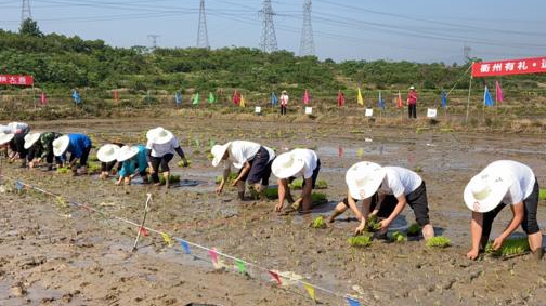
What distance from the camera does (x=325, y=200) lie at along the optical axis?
35.9ft

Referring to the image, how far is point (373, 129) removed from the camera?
26729 millimetres

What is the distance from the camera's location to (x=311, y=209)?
34.5 feet

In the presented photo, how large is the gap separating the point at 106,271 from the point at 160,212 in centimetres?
332

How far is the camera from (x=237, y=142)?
1097 cm

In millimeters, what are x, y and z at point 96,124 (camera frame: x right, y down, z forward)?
(-9635, -1547, 31475)

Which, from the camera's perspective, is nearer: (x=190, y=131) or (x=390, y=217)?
(x=390, y=217)

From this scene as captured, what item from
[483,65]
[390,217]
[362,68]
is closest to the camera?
[390,217]

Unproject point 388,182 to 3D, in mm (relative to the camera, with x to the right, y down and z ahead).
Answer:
(1577, 399, 7774)

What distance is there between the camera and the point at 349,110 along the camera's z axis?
35240 millimetres

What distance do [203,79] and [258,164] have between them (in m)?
49.0

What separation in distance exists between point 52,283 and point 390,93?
44.2 m

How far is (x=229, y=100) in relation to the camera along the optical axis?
1741 inches

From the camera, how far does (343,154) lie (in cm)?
1838

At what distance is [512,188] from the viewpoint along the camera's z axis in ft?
22.5

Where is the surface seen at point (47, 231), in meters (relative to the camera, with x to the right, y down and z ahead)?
(-3.62, 1.27, 9.26)

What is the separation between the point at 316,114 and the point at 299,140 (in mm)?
9899

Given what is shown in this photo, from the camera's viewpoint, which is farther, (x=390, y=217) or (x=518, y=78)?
(x=518, y=78)

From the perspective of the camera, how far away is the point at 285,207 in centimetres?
1052

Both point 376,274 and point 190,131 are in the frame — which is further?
point 190,131

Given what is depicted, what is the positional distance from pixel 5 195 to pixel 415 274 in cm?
912

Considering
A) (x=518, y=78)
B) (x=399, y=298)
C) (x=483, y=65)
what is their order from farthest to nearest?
1. (x=518, y=78)
2. (x=483, y=65)
3. (x=399, y=298)

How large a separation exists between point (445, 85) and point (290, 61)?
927 inches
